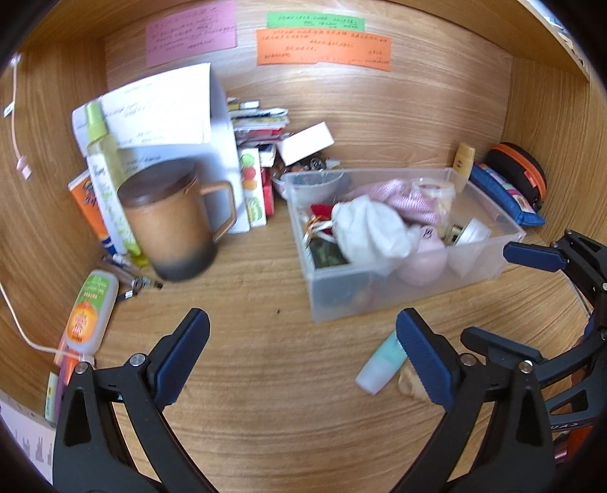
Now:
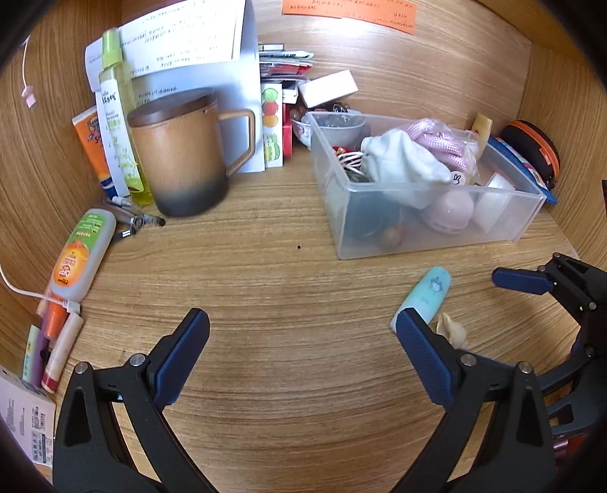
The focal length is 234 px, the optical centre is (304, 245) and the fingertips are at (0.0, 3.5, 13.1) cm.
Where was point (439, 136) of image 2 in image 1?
[408, 195]
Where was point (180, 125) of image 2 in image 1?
[165, 207]
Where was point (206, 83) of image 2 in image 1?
[186, 153]
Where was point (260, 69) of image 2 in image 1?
[235, 137]
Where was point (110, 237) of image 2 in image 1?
[114, 298]
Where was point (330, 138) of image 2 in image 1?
[308, 197]
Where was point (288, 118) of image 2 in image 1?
[267, 179]
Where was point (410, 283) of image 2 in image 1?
[379, 339]
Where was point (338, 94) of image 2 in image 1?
[315, 150]
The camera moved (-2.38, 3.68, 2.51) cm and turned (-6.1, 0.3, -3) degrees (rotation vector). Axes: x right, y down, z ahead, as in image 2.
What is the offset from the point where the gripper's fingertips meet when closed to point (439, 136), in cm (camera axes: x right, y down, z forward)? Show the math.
In image 1: (408, 195)
Lens distortion: too large to triangulate
Depth ≈ 17.1 cm
Right of the camera ≈ 12.4 cm
Down from the camera ≈ -10.0 cm
From the fingertips = (right, down, depth) − fingertips = (12.4, -10.0, 17.1) − (0.0, 3.5, 13.1) = (12.4, -13.5, 4.0) cm
Is that point where the fingertips would close? no
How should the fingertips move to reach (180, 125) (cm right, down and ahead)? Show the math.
In image 1: (165, 207)
Lens distortion: too large to triangulate
Depth ≈ 15.1 cm
Right of the camera ≈ -9.9 cm
Down from the camera ≈ -9.7 cm
From the fingertips = (right, down, depth) − fingertips = (-9.9, -9.7, 15.1) − (0.0, 3.5, 13.1) = (-9.9, -13.2, 2.0) cm
Is that point where the fingertips would close? no
